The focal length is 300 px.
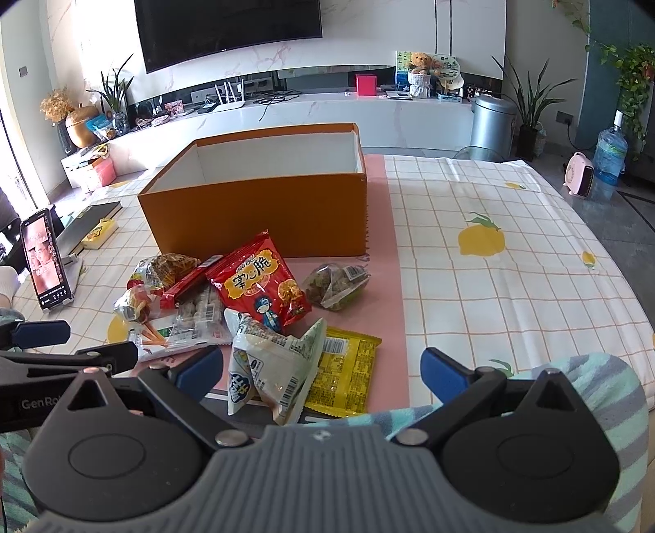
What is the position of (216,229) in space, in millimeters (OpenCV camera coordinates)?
(-136, -58, 369)

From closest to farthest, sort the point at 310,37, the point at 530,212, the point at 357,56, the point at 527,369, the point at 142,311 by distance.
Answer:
the point at 527,369 < the point at 142,311 < the point at 530,212 < the point at 310,37 < the point at 357,56

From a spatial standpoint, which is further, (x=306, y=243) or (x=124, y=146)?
(x=124, y=146)

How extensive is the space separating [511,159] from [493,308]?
1802 millimetres

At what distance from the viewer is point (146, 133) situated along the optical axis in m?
1.654

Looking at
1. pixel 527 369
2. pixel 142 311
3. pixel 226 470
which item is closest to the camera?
pixel 226 470

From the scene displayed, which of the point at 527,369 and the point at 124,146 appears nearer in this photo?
the point at 527,369

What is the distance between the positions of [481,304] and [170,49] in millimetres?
2155

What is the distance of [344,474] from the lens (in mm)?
46

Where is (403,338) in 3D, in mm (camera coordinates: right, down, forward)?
(81, 63, 299)

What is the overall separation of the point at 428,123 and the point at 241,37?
1.230 meters

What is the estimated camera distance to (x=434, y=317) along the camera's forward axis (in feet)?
1.031

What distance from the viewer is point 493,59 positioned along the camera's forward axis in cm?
137.1

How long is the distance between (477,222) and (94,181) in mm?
2372

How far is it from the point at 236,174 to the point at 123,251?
0.249 m

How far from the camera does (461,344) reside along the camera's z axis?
286 millimetres

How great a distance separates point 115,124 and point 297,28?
1437mm

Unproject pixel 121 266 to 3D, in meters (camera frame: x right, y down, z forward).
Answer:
(-0.327, -0.015, 0.419)

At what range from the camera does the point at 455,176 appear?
0.548 m

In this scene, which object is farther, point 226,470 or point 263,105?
point 263,105

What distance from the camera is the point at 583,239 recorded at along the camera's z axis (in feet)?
1.293

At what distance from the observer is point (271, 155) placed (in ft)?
1.657

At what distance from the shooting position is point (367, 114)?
1571mm
